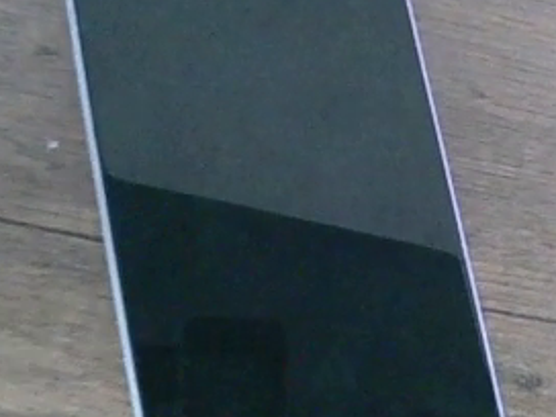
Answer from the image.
> Based on this photo, what's the distance between the phone @ column 276, row 189 and the spot at column 264, row 340?
Around 0.030 m
> Please determine how far apart the spot at column 473, row 5 and the spot at column 142, row 266 are.
Around 0.095 m
> The spot at column 430, row 166 — depth?
Around 0.167 m
> what is distance of the spot at column 287, row 72 to the camera
Around 0.168 m
> How far back from the lens is the phone @ column 276, row 189?
Around 0.164 m
> Estimate how far from the lens the spot at column 264, row 340 is.
Around 0.157 m
